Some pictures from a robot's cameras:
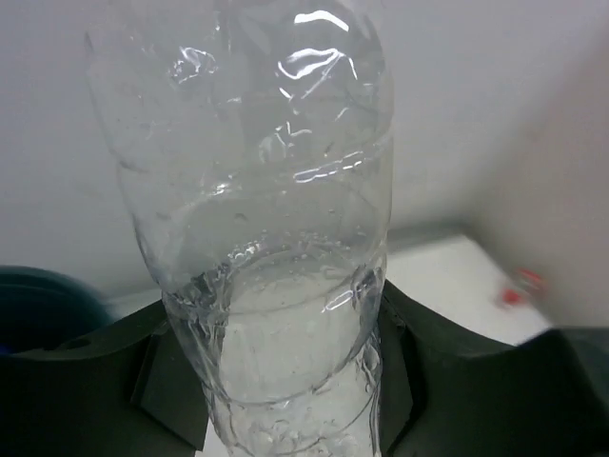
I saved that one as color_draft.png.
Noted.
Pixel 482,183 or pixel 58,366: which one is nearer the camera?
pixel 58,366
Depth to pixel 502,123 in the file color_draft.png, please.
approximately 75.6 cm
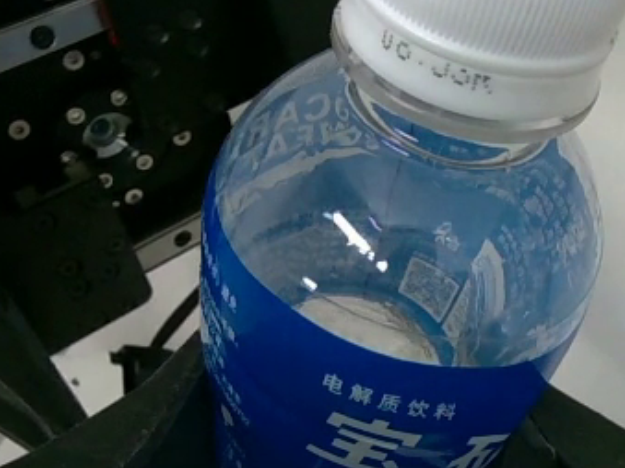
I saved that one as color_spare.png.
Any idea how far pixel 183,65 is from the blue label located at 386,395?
approximately 14.2 cm
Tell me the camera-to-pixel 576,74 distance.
approximately 7.6 cm
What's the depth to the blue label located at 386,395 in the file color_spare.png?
approximately 8.7 cm
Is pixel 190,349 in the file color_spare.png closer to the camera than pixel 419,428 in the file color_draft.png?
no
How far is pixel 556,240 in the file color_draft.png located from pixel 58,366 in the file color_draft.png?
approximately 101.8 cm
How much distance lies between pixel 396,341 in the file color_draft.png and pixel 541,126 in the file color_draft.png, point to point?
approximately 93.7 cm
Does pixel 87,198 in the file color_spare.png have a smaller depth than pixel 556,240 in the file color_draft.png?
yes
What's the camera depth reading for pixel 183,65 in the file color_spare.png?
approximately 20.4 cm
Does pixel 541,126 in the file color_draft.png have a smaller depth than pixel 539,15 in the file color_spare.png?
no
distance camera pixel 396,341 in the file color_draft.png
approximately 8.2 cm
